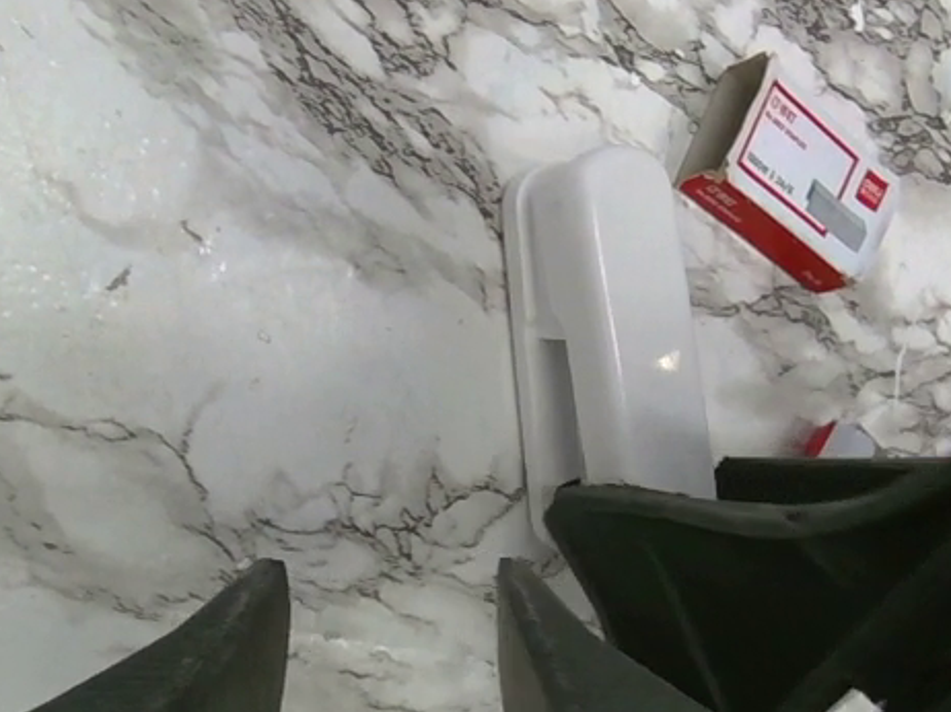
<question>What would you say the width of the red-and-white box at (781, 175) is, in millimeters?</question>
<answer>About 40 mm.</answer>
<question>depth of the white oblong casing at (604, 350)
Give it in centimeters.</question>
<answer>About 20.6 cm.</answer>
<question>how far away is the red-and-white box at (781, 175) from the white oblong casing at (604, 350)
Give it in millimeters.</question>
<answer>About 96 mm.</answer>
